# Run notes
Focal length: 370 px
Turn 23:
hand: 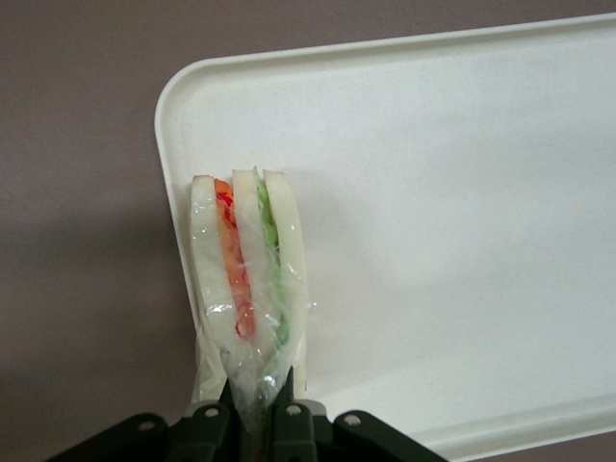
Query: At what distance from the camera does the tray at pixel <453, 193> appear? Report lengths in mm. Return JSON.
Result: {"result_mm": 230}
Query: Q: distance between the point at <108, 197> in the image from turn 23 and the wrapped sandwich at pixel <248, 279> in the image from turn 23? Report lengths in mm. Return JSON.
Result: {"result_mm": 116}
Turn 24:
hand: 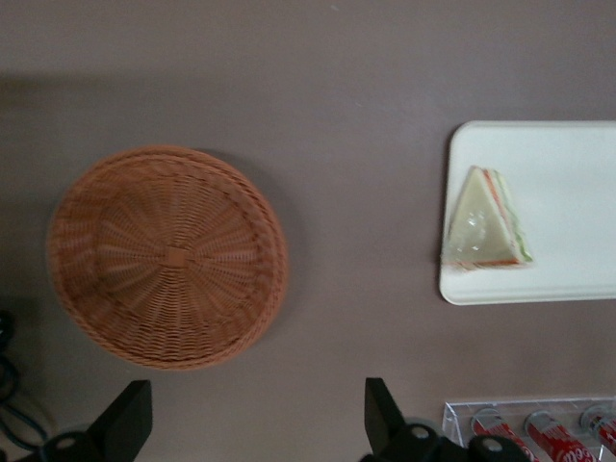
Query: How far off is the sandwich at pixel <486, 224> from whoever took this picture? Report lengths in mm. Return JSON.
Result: {"result_mm": 540}
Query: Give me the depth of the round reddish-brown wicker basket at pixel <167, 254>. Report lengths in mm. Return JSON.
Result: {"result_mm": 502}
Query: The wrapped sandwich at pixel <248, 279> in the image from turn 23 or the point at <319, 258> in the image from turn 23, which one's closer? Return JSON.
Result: {"result": "wrapped sandwich at pixel <248, 279> in the image from turn 23"}
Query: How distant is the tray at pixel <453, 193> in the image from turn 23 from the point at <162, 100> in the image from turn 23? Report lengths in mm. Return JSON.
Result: {"result_mm": 177}
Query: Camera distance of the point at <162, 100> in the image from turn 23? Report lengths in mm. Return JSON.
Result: {"result_mm": 200}
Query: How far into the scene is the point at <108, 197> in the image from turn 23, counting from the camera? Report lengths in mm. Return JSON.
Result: {"result_mm": 211}
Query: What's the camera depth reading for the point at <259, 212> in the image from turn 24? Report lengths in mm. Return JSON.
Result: {"result_mm": 452}
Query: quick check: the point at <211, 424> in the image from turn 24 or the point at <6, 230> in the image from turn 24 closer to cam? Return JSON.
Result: {"result": "point at <6, 230> in the image from turn 24"}
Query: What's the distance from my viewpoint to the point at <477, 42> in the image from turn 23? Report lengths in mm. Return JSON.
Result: {"result_mm": 218}
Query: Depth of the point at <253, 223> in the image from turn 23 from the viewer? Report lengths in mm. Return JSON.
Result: {"result_mm": 164}
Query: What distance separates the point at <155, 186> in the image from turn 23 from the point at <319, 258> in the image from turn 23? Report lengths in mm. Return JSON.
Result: {"result_mm": 104}
